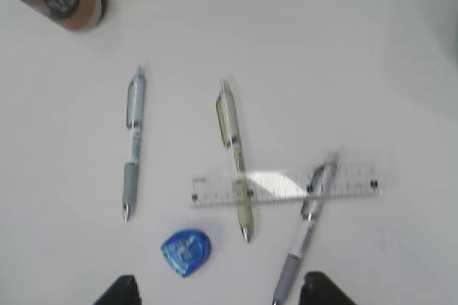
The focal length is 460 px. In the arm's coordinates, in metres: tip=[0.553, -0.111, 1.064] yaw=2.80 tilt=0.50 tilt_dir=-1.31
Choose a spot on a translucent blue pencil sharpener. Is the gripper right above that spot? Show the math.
Translucent blue pencil sharpener: pixel (186, 250)
Where the gripper would land: (307, 213)
Error right in the picture: about -0.104 m
Error up in the picture: about -0.034 m
Picture right, in the arm's axes = (cos(yaw), sin(yaw)) = (cos(2.80), sin(2.80)) = (-0.942, 0.335)
Picture up, in the arm's axes = (-sin(yaw), cos(yaw)) = (-0.335, -0.942)
Move = error right * picture right + error up * picture up = -0.104 * (-0.942, 0.335) + (-0.034) * (-0.335, -0.942) = (0.109, -0.003) m
New position = tip + move = (0.553, -0.111) + (0.109, -0.003) = (0.662, -0.114) m
Distance to move = sqrt(0.109^2 + (-0.003)^2) = 0.109 m
Lined up (within 0.02 m)? 0.109 >= 0.02, so no
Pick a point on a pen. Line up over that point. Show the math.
Pen: pixel (226, 108)
Where the gripper would land: (307, 213)
Error right in the picture: about -0.072 m
Error up in the picture: about 0.091 m
Picture right, in the arm's axes = (cos(yaw), sin(yaw)) = (cos(2.80), sin(2.80)) = (-0.942, 0.335)
Picture up, in the arm's axes = (-sin(yaw), cos(yaw)) = (-0.335, -0.942)
Move = error right * picture right + error up * picture up = -0.072 * (-0.942, 0.335) + 0.091 * (-0.335, -0.942) = (0.037, -0.110) m
New position = tip + move = (0.553, -0.111) + (0.037, -0.110) = (0.590, -0.221) m
Distance to move = sqrt(0.037^2 + (-0.110)^2) = 0.116 m
Already lined up (within 0.02 m)? 0.116 >= 0.02, so no
